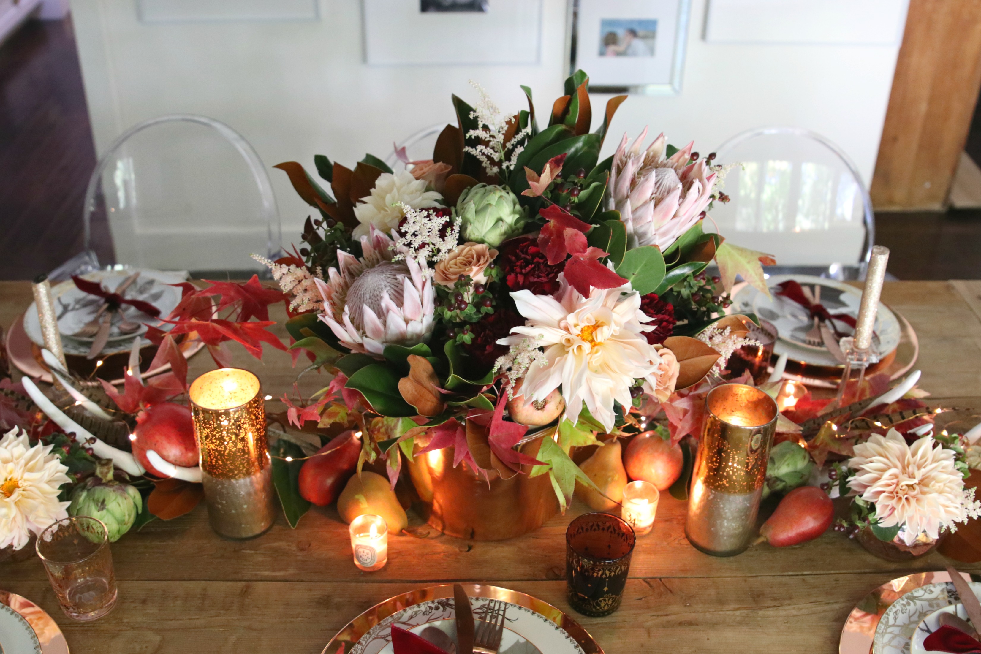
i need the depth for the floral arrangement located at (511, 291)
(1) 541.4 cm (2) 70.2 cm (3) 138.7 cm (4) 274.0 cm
(3)
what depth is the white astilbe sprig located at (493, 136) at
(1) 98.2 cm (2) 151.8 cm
(2)
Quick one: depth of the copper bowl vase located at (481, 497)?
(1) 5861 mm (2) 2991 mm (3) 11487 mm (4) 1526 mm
(4)
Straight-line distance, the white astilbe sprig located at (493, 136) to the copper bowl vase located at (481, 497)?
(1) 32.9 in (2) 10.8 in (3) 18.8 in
(3)
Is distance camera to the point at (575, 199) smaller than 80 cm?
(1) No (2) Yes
(1)
